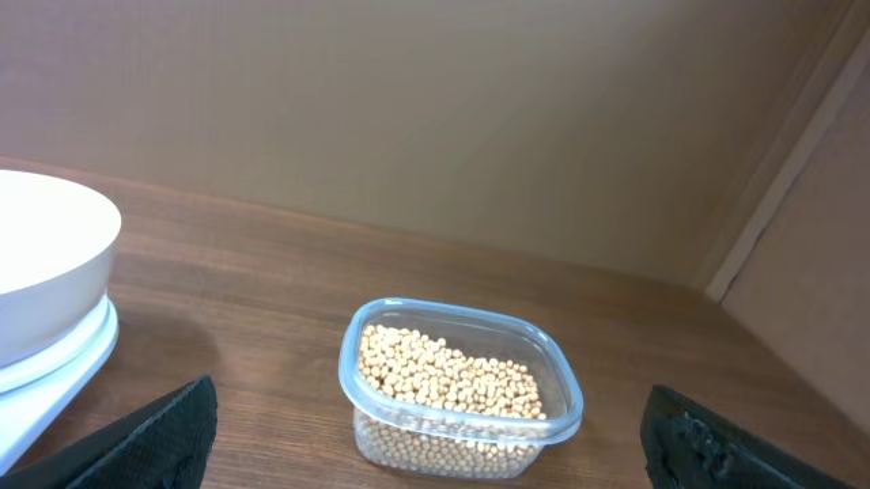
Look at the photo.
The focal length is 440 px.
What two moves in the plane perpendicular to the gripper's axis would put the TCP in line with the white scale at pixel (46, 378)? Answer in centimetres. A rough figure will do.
left: 23 cm, then down: 11 cm
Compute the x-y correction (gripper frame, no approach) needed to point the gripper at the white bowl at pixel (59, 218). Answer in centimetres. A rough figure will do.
left: 28 cm, then down: 5 cm
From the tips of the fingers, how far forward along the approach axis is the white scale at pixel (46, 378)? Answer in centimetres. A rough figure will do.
13 cm
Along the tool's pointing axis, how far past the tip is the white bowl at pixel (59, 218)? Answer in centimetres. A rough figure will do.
23 cm
